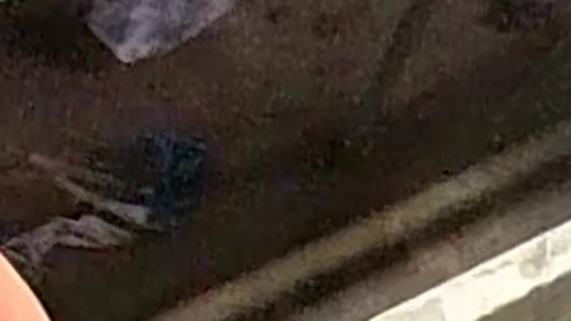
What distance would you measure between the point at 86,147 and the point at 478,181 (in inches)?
24.38

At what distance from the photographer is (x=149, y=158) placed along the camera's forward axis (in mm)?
1687

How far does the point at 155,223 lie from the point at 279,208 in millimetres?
197

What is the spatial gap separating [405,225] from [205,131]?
0.351 metres

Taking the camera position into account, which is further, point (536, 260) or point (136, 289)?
point (136, 289)

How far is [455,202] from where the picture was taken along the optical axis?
68.52 inches

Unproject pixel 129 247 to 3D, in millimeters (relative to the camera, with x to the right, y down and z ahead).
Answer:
(-249, 139, 1713)

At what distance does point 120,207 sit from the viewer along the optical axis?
66.70 inches

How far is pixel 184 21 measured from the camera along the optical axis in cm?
187.8

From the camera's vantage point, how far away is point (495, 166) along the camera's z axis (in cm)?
173.9

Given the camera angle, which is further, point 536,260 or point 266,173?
point 266,173

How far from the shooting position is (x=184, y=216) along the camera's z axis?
1705 mm

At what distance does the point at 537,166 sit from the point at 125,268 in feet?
2.259

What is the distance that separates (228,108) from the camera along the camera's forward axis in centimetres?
169.4

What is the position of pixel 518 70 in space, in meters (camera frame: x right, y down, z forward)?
(0.372, -0.145, 1.763)

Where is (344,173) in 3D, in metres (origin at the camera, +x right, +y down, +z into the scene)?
(0.090, 0.020, 1.680)

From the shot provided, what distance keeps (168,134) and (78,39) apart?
206 millimetres

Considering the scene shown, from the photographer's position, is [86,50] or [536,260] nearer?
[536,260]

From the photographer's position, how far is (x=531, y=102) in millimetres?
1730

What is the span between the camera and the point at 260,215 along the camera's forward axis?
168.5cm

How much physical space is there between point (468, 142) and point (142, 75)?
0.524 m
